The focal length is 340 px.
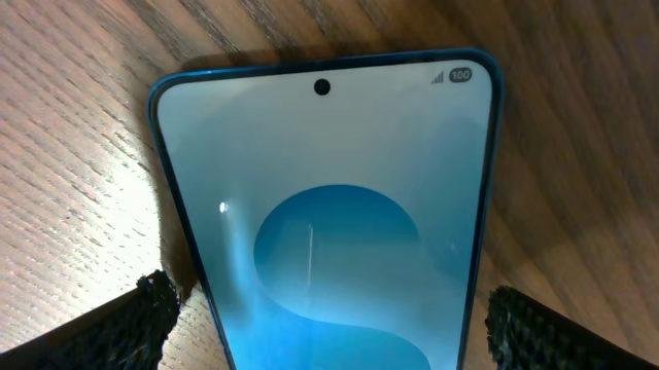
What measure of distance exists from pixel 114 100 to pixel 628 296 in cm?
16.4

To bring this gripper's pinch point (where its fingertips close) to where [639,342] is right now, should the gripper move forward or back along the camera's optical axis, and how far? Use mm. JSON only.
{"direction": "forward", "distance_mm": 27}

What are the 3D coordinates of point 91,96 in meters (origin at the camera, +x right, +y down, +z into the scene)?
(-0.055, -0.020, 0.075)

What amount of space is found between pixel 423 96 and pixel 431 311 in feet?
0.21

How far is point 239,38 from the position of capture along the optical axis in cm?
7.1

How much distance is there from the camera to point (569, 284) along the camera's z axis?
0.11 metres

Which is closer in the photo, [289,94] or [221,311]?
[289,94]

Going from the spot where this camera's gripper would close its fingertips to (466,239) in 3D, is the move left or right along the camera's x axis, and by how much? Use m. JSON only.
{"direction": "right", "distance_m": 0.038}

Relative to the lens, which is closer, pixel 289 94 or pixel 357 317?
pixel 289 94

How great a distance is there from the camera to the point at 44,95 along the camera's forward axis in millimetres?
74

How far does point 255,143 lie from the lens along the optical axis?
0.254 feet

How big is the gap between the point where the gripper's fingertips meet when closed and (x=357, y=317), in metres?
0.01

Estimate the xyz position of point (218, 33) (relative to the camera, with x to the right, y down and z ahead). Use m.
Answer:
(-0.024, -0.032, 0.070)

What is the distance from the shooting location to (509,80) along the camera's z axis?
0.259 feet

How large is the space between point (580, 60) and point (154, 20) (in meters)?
0.10

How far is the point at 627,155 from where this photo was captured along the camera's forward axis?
89mm

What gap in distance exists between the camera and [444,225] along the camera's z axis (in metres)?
0.09

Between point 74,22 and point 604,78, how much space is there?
0.393 ft

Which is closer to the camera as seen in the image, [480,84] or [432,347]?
[480,84]

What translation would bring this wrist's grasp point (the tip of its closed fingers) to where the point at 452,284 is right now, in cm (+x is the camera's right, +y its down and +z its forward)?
(3.6, -0.5, 0.2)

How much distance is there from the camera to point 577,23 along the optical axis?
7.4 cm

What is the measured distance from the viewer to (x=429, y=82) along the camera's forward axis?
2.88 inches

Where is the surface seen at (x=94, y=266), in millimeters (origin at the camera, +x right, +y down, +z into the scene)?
(-69, 23, 95)

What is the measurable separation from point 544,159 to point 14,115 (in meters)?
0.13

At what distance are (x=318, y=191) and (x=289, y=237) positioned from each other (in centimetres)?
1.5
